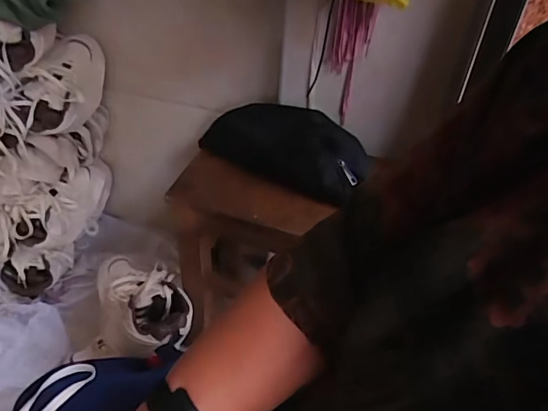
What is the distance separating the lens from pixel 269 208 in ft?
2.14

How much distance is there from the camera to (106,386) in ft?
1.54

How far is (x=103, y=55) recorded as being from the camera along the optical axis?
900 mm

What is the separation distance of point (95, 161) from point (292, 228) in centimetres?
52.8

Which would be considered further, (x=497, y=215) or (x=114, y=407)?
(x=114, y=407)

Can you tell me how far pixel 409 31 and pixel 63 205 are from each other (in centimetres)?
68.4

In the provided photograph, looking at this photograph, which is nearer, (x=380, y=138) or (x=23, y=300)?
(x=380, y=138)

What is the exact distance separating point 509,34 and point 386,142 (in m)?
0.25

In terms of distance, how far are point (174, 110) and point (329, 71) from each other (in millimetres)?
396

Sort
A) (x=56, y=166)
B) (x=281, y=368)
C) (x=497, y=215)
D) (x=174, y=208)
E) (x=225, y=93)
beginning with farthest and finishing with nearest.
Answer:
1. (x=225, y=93)
2. (x=56, y=166)
3. (x=174, y=208)
4. (x=281, y=368)
5. (x=497, y=215)

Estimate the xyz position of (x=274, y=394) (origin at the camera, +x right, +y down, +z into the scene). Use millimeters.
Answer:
(0, 144, 353)

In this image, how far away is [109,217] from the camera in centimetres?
116.0

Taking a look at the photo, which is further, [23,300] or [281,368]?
[23,300]

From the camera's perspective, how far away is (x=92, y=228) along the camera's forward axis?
0.97 meters

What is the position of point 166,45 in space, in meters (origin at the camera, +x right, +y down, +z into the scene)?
(-0.221, -0.331, 0.959)

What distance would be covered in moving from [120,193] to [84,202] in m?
0.23

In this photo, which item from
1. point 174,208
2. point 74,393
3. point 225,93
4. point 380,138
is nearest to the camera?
point 74,393

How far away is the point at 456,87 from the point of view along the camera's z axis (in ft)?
2.25

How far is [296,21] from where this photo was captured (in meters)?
0.68

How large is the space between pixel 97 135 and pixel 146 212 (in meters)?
0.32

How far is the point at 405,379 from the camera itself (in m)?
0.24

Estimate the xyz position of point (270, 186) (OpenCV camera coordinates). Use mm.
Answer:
(-5, -28, 672)

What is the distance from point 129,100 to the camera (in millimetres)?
988
